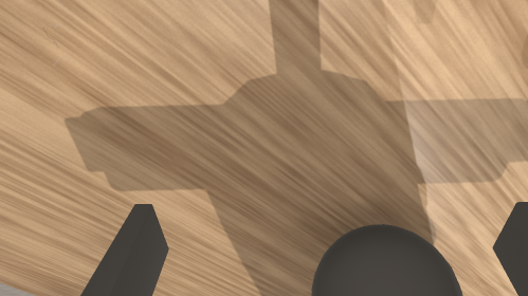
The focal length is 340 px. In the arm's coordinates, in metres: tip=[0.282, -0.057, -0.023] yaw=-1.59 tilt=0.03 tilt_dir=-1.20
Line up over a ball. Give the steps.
Ball: pixel (385, 281)
Going straight down, the gripper lands at: (317, 125)
Error right in the picture: about 0.026 m
Error up in the picture: about -0.047 m
Picture right, in the arm's axes = (cos(yaw), sin(yaw)) = (cos(-1.59), sin(-1.59)) = (-0.019, -1.000)
Picture up, in the arm's axes = (-sin(yaw), cos(yaw)) = (1.000, -0.019)
Move = error right * picture right + error up * picture up = 0.026 * (-0.019, -1.000) + (-0.047) * (1.000, -0.019) = (-0.047, -0.025) m
Goal = tip + move = (0.282, -0.057) + (-0.047, -0.025) = (0.235, -0.082) m
Distance to move = sqrt((-0.047)^2 + (-0.025)^2) = 0.053 m
Lined up before the move (within 0.02 m)? 0.053 >= 0.02, so no
